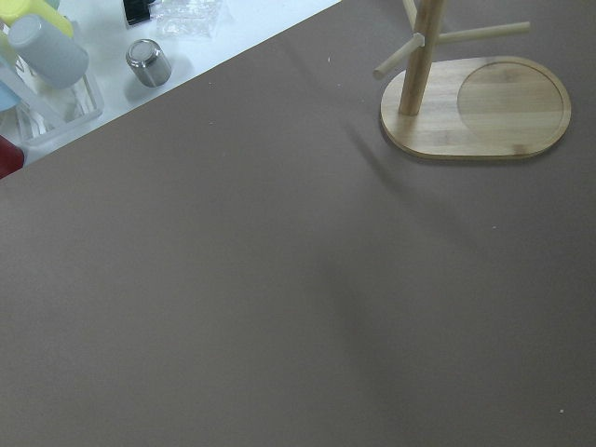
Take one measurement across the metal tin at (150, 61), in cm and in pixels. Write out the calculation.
True span ≈ 5.5 cm
Edge pixels: (133, 71), (164, 54)
Apparent span = √((164 - 133)² + (71 - 54)²) = 35 px
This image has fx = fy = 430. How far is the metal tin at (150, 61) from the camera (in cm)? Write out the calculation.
Distance = focal length × true span / apparent span = 430 × 5.5 / 35 = 67.6 cm
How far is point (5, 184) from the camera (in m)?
0.562
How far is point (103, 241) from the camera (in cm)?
52.0
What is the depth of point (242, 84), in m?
0.574
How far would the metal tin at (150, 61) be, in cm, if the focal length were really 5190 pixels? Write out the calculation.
Distance = focal length × true span / apparent span = 5190 × 5.5 / 35 = 815.6 cm
